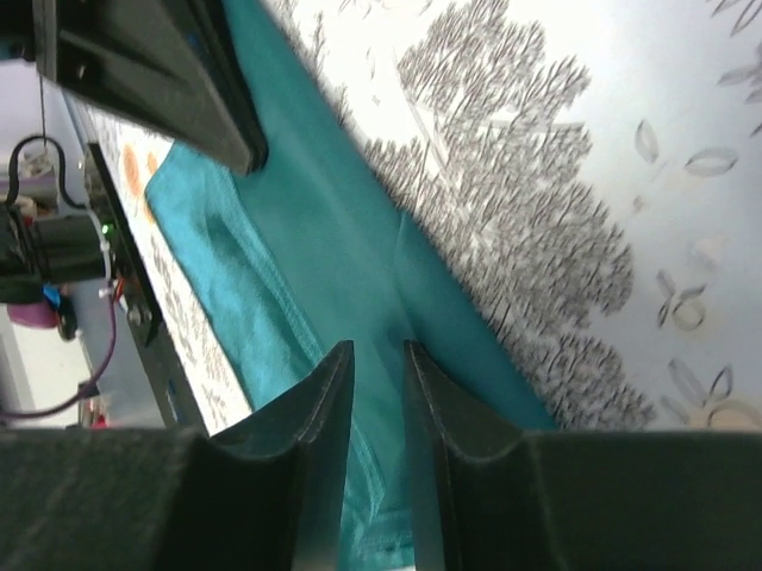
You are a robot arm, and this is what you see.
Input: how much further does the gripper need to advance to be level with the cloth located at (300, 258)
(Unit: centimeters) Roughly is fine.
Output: 5 centimeters
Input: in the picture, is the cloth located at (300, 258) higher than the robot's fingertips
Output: yes
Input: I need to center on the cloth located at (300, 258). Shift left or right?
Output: left
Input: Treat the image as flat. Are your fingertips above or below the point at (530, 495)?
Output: above
